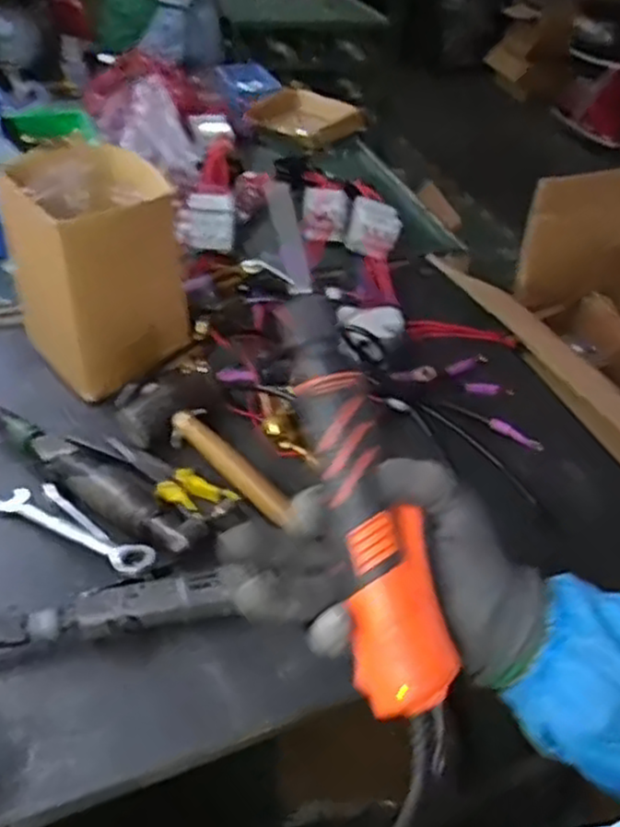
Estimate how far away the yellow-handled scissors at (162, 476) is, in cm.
72.0
